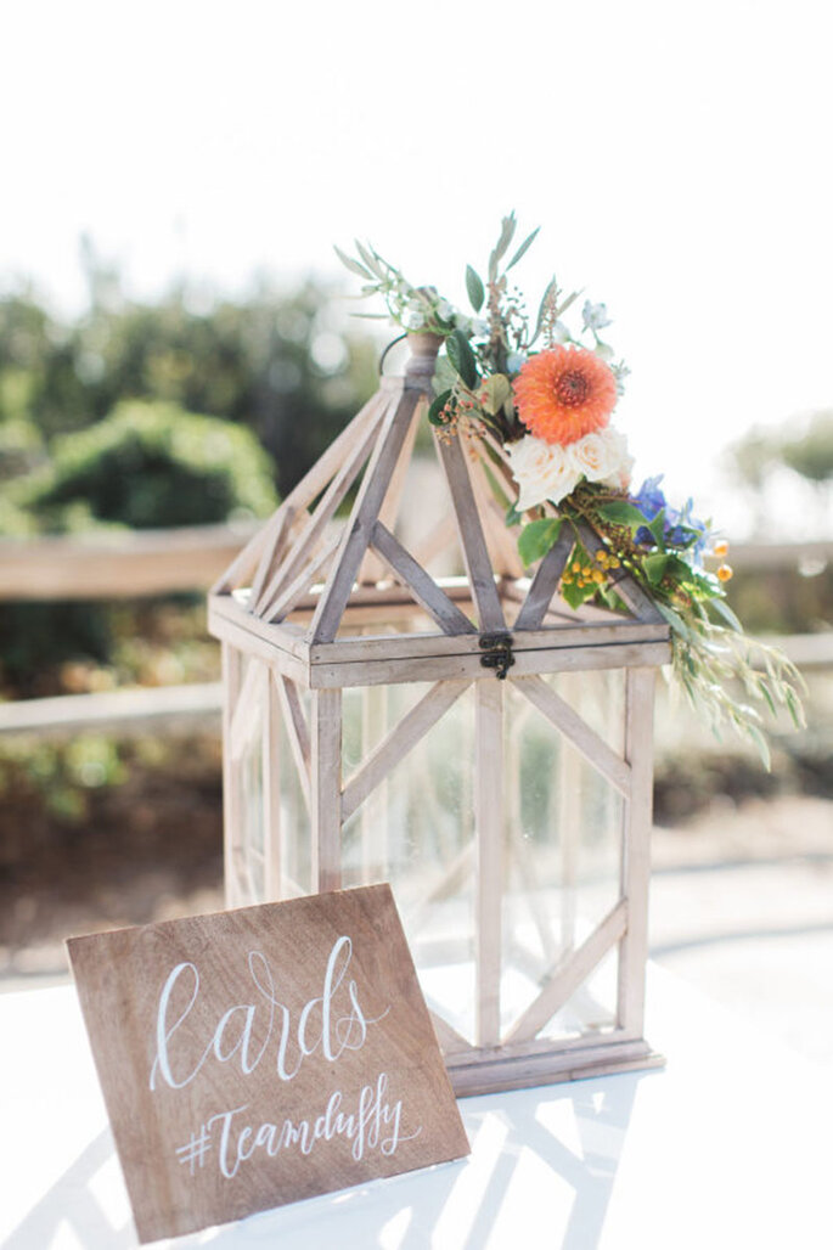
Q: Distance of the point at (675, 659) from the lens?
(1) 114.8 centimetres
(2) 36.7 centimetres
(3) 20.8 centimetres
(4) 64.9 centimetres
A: 1
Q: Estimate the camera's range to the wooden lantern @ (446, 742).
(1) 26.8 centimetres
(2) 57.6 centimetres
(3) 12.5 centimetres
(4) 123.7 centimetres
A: 4
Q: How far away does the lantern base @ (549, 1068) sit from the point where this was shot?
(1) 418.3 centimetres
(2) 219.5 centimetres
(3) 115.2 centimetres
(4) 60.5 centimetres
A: 3
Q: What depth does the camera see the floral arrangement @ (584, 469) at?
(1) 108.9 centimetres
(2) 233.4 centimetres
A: 1
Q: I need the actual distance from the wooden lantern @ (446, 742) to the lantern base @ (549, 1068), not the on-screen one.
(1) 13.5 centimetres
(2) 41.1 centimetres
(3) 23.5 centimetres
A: 3
